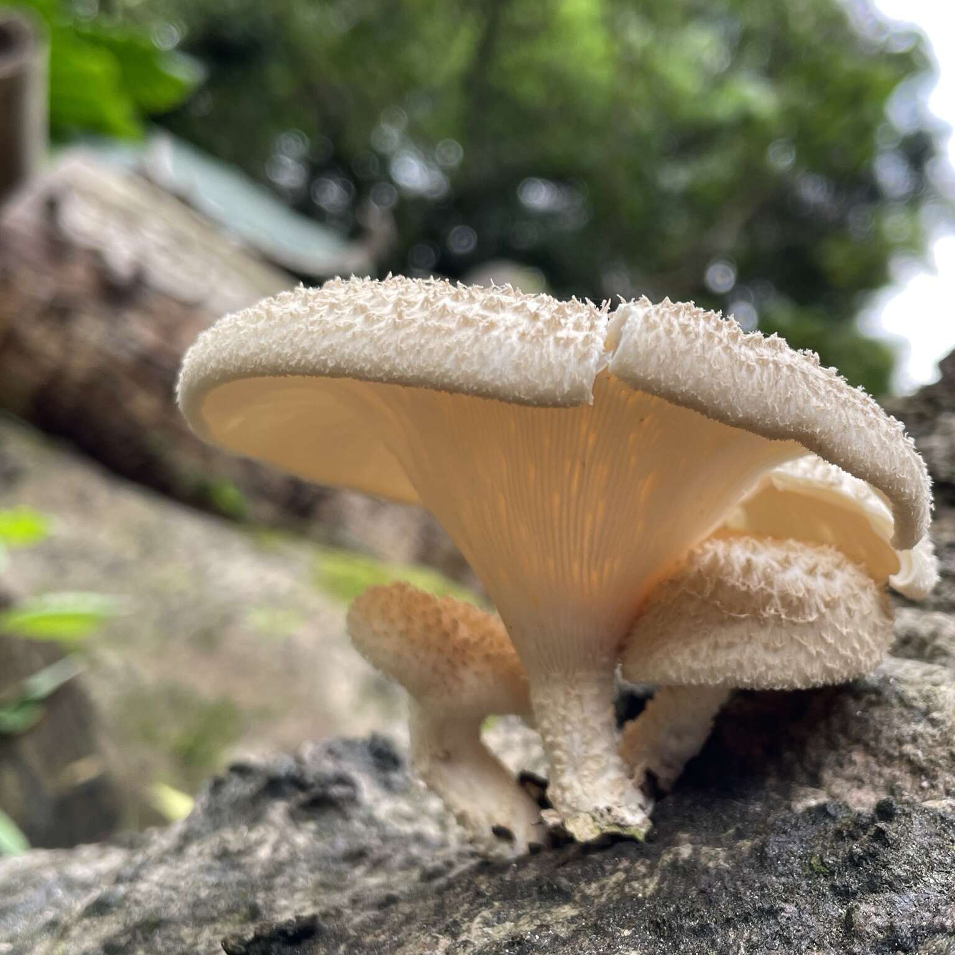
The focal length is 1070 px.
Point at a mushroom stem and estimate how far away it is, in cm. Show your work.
Pixel: (587, 755)
Edge pixels: (561, 673), (610, 833)
Span in pixels = √((610 - 561)² + (833 - 673)²) = 167 px
True span ≈ 1.8 cm
Depth = focal length × true span / span in pixels = 1070 × 1.8 / 167 = 11.5 cm
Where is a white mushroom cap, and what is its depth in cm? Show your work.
Pixel: (539, 456)
Edge pixels: (188, 354), (911, 543)
Span in pixels = √((911 - 188)² + (543 - 354)²) = 747 px
True span ≈ 7.6 cm
Depth = focal length × true span / span in pixels = 1070 × 7.6 / 747 = 10.9 cm
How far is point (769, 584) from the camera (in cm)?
10.9
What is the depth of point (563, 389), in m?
0.09
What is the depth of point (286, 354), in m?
0.10
